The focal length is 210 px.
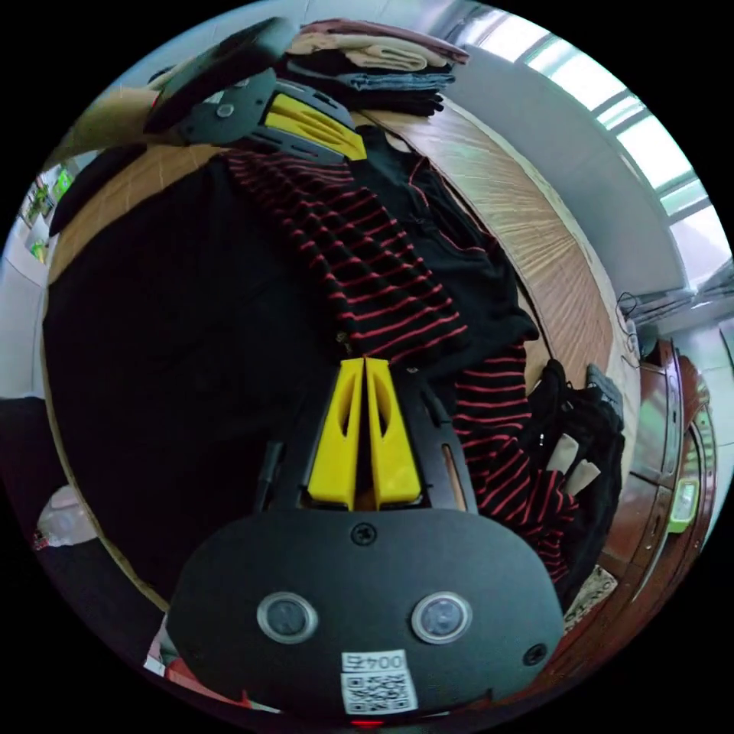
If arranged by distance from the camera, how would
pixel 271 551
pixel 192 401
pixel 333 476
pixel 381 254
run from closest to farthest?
pixel 271 551 < pixel 333 476 < pixel 192 401 < pixel 381 254

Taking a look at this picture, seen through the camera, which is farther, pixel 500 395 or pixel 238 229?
pixel 500 395

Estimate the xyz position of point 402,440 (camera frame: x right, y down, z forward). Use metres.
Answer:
(0.012, 0.024, 0.074)

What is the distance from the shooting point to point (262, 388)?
0.137m

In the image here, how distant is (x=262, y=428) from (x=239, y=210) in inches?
7.55

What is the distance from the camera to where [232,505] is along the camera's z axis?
0.119 m

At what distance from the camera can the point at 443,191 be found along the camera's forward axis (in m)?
0.204

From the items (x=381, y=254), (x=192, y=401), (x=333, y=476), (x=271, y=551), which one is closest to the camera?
(x=271, y=551)

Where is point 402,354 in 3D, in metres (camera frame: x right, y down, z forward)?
(0.026, -0.014, 0.161)

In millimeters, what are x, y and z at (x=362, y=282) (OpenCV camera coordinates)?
(-5, -72, 160)

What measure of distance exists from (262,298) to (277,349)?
0.135 feet

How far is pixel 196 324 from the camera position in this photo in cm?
12.6

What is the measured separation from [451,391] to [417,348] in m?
0.049

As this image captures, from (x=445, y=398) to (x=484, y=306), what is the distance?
109mm

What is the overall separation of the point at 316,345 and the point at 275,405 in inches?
2.03

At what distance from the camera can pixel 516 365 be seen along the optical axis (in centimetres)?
20.3

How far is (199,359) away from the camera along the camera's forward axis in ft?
0.411

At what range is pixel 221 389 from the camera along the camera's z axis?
0.422 ft

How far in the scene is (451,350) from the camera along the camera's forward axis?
170 millimetres

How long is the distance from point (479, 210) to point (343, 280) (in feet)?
0.786

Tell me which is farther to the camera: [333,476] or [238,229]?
[238,229]

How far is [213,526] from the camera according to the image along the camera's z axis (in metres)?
0.111

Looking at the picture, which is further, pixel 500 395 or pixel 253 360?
pixel 500 395
